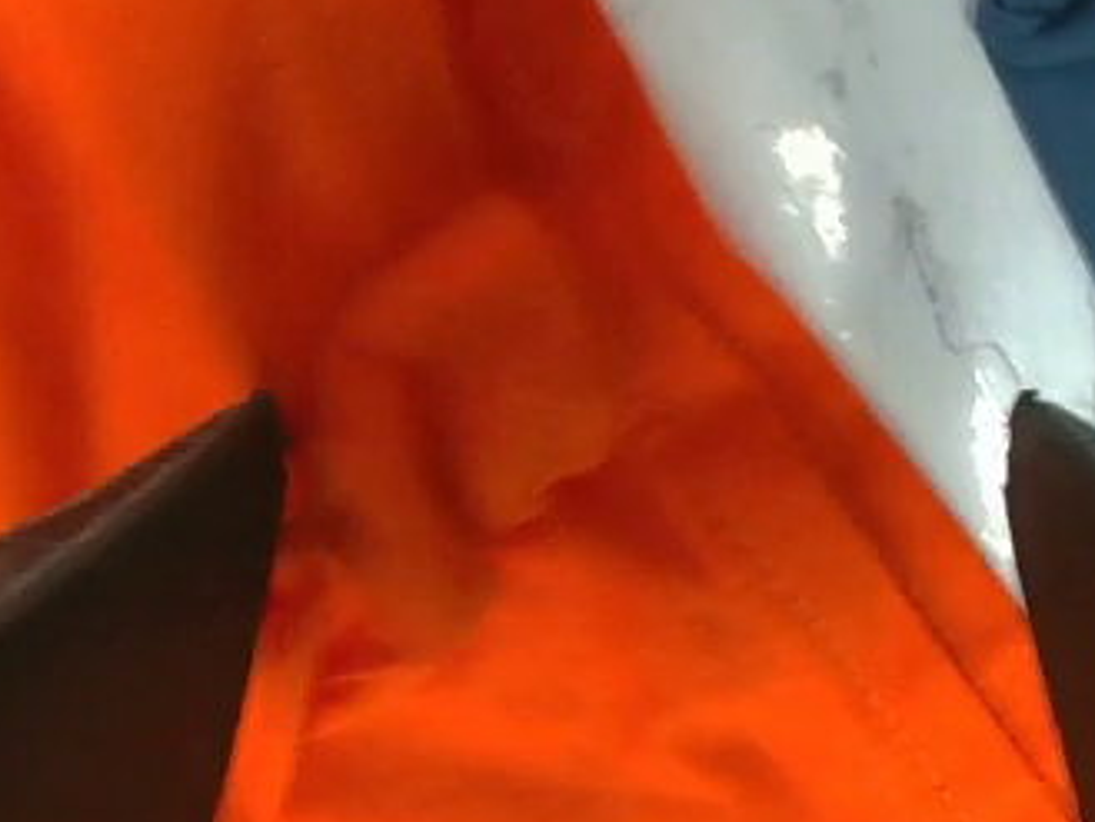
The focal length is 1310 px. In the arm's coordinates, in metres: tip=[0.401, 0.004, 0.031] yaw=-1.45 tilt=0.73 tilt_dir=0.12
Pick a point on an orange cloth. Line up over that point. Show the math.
Orange cloth: pixel (647, 740)
Where the gripper would land: (644, 412)
Offset right in the image ≈ 0.001 m
Offset up in the image ≈ -0.043 m
Image right, in the arm's axes = (cos(yaw), sin(yaw)) = (cos(-1.45), sin(-1.45)) = (0.121, -0.993)
Image up, in the arm's axes = (-sin(yaw), cos(yaw)) = (0.993, 0.121)
Move = offset right * image right + offset up * image up = 0.001 * (0.121, -0.993) + (-0.043) * (0.993, 0.121) = (-0.043, -0.006) m
Goal = tip + move = (0.401, 0.004) + (-0.043, -0.006) = (0.358, -0.002) m
Length of the move = sqrt((-0.043)^2 + (-0.006)^2) = 0.043 m
Lined up already (within 0.02 m)? 0.043 >= 0.02, so no
